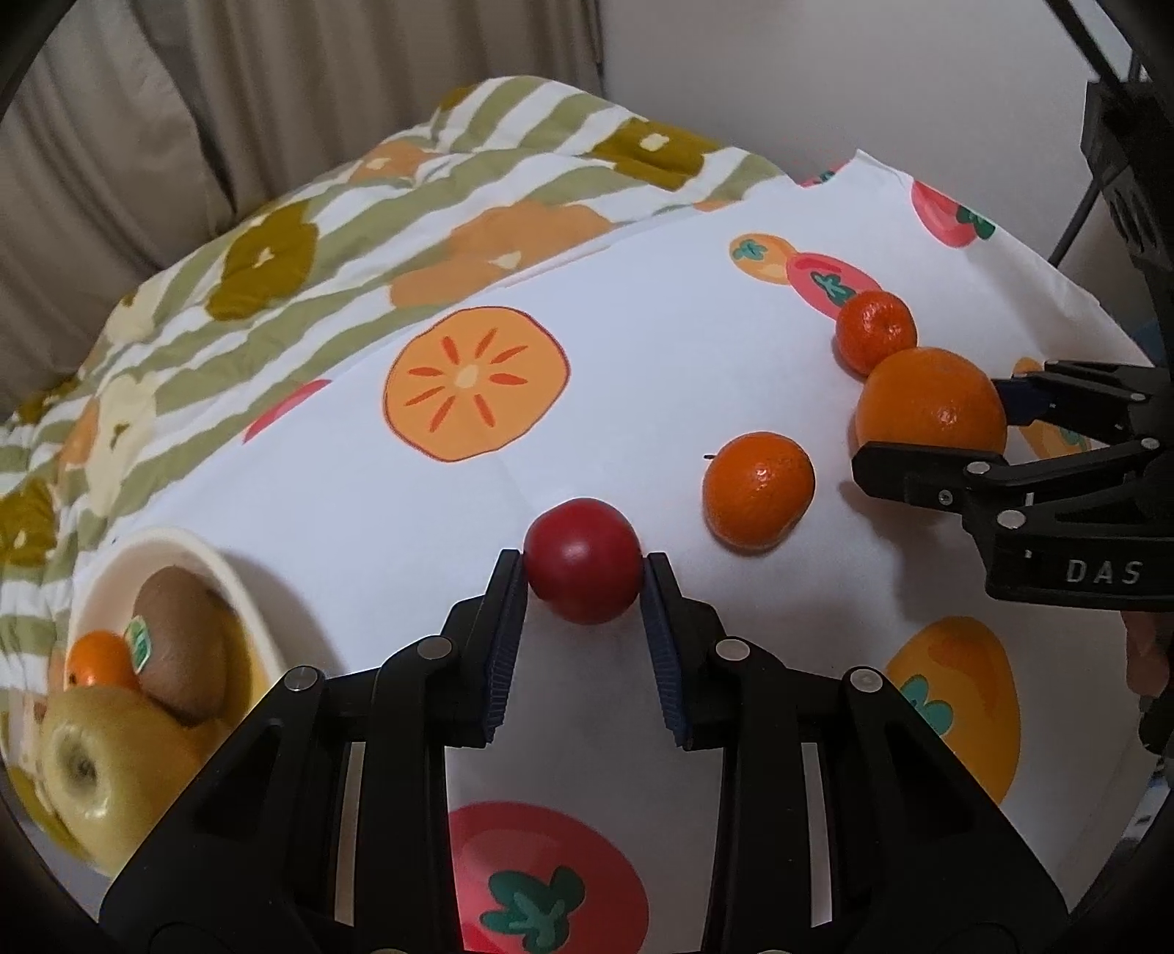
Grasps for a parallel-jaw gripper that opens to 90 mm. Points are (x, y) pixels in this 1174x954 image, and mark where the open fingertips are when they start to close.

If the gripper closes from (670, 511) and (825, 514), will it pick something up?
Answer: Yes

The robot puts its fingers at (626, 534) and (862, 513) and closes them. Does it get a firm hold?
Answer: Yes

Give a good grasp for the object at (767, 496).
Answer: [[679, 462], [819, 549]]

